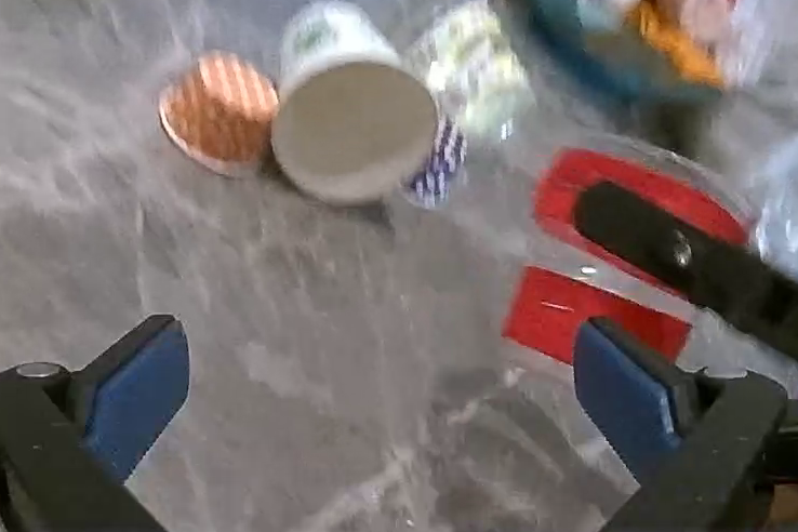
If the white paper cup seen at [353, 132] were nudged slightly to the left from the camera's view, would the white paper cup seen at [353, 132] and the orange dotted cup seen at [220, 112] end up closer together or further apart? Answer: closer together
If a robot that mixes up left and right were told to grab the one on the right in this view, which of the orange dotted cup seen at [220, 112] or the white paper cup seen at [353, 132] would it grab? Answer: the orange dotted cup
